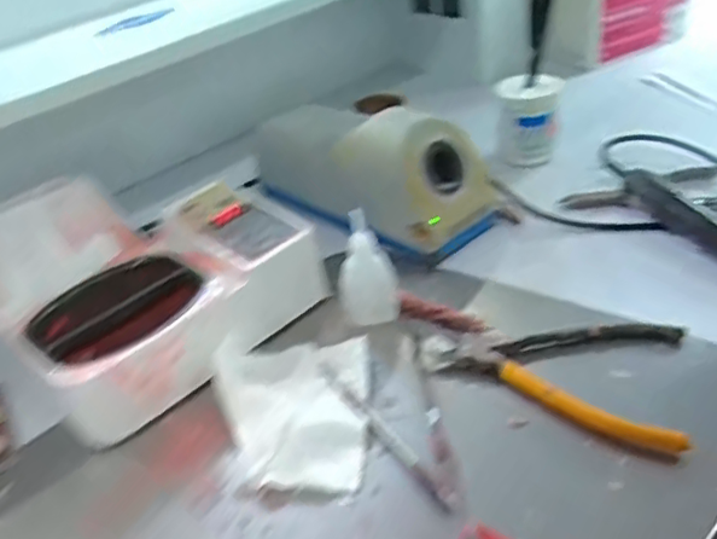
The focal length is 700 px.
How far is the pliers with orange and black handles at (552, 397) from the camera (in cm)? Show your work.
Edge pixels: (422, 350), (683, 333)
True size parallel to the image plane ≈ 15.9 cm
Size in pixels = √((683 - 422)² + (350 - 333)²) = 262 px
Distance from the camera = focal length × true size / size in pixels = 700 × 15.9 / 262 = 42.5 cm
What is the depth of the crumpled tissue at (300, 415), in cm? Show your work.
Edge pixels: (212, 386), (369, 386)
True size parallel to the image plane ≈ 9.2 cm
Size in pixels = 369 - 212 = 157 px
Distance from the camera = focal length × true size / size in pixels = 700 × 9.2 / 157 = 41.0 cm
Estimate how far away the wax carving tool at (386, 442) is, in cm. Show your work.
Edge pixels: (319, 366), (454, 506)
True size parallel to the image plane ≈ 11.0 cm
Size in pixels = √((454 - 319)² + (506 - 366)²) = 194 px
Distance from the camera = focal length × true size / size in pixels = 700 × 11.0 / 194 = 39.7 cm
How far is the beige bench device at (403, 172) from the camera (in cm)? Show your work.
Edge pixels: (281, 114), (517, 222)
True size parallel to the image plane ≈ 21.7 cm
Size in pixels = √((517 - 281)² + (222 - 114)²) = 260 px
Distance from the camera = focal length × true size / size in pixels = 700 × 21.7 / 260 = 58.4 cm
